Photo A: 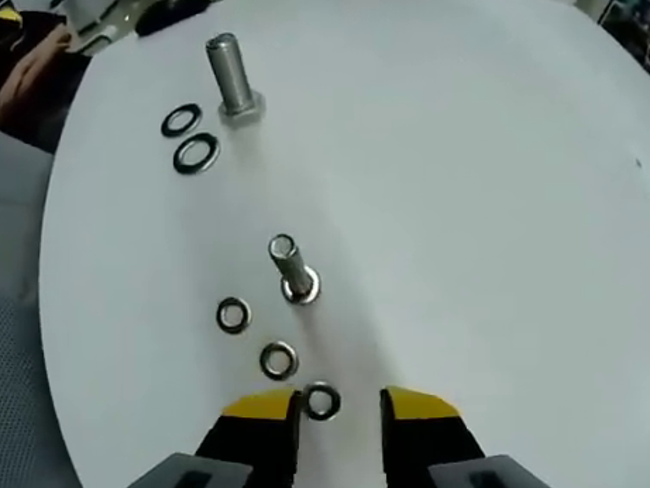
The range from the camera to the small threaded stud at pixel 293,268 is 10.6 cm.
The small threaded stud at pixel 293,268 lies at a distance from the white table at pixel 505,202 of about 14.6 cm.
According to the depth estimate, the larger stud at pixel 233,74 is 15.8 cm from the camera.
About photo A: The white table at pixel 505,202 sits 16.7 cm from the camera.
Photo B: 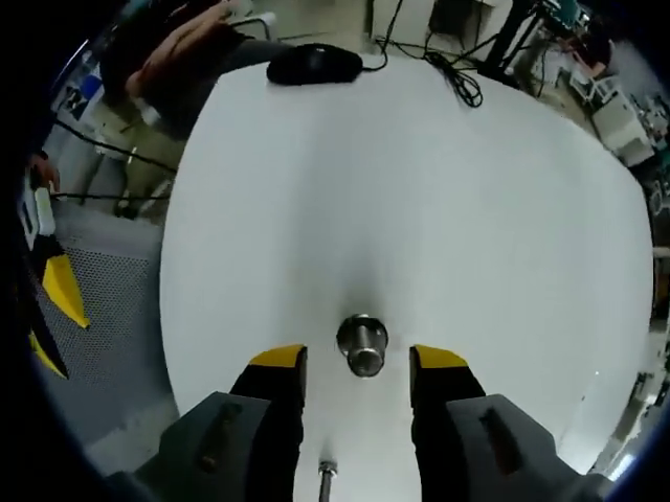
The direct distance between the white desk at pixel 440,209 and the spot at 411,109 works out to 11.4 cm.
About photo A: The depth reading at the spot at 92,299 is 15.3 cm.
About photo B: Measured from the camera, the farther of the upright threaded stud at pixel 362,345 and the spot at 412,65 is the spot at 412,65.
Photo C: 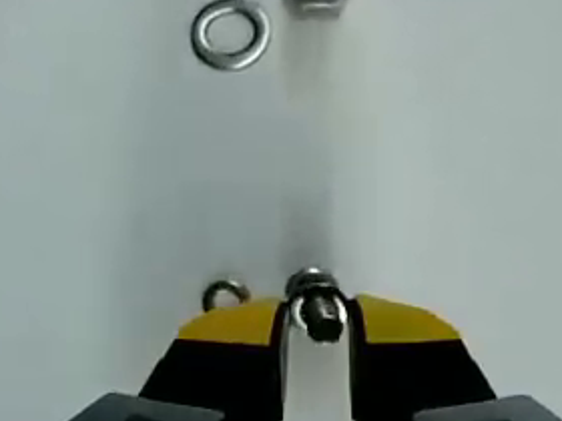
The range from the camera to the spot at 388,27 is 17.8 cm.
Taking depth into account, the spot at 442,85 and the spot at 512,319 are 11.4 cm apart.
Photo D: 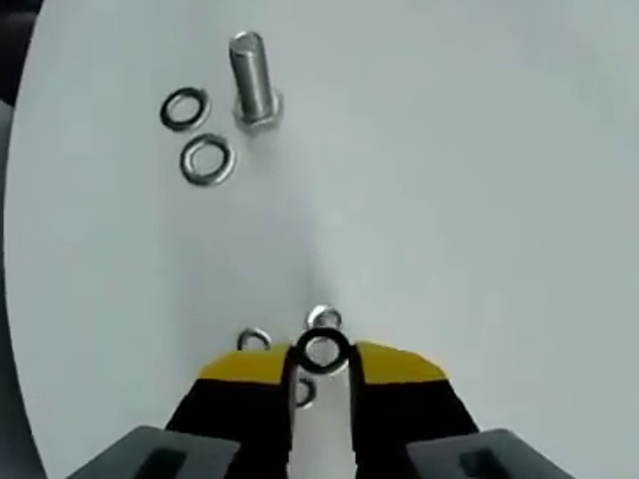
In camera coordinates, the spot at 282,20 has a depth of 25.8 cm.
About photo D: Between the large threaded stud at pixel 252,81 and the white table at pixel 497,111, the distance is 17.7 cm.
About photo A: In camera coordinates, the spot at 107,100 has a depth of 23.3 cm.
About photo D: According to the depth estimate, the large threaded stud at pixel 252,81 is 18.9 cm from the camera.
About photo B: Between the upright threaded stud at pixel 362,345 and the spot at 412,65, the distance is 31.3 cm.
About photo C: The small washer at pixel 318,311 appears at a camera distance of 12.9 cm.
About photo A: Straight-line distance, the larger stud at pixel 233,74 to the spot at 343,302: 15.1 cm.
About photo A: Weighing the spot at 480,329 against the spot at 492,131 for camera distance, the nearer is the spot at 480,329.
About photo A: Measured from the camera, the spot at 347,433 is 12.3 cm away.
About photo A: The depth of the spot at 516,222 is 16.2 cm.
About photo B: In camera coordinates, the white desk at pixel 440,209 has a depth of 17.9 cm.
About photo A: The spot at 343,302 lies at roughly 14.8 cm from the camera.
